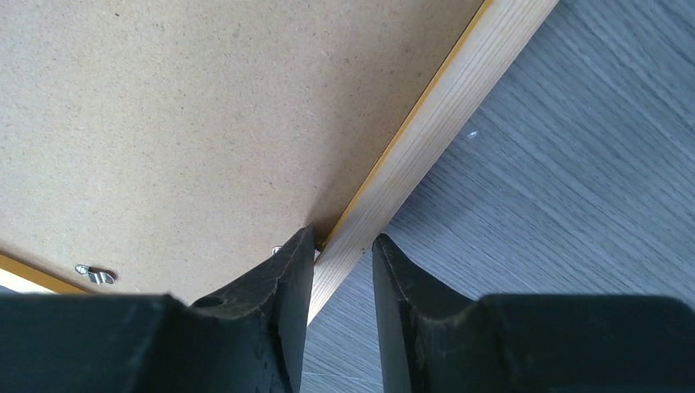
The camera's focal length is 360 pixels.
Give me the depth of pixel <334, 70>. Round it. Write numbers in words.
Twelve centimetres.
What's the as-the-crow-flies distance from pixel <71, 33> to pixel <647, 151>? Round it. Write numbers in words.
Twenty-one centimetres.
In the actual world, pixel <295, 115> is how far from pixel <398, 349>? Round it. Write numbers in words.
Nine centimetres.
